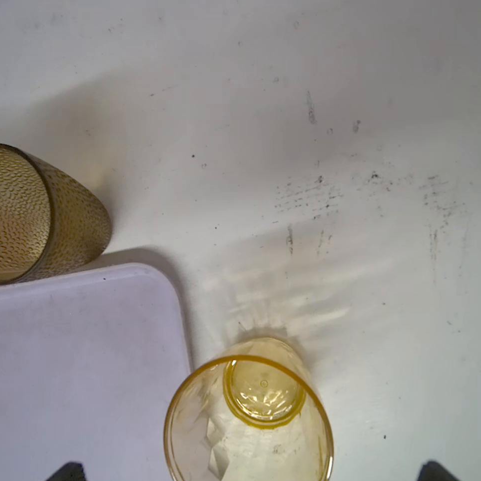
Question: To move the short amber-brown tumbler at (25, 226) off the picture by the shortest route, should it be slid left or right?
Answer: left

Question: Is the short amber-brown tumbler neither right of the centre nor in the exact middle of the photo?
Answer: yes

